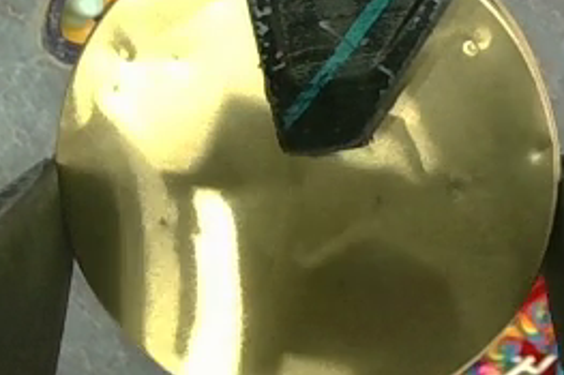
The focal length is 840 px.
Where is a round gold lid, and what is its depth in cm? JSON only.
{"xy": [299, 286], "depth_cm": 13.6}
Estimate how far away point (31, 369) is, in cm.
11.9
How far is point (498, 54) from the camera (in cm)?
13.0
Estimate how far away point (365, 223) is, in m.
0.134
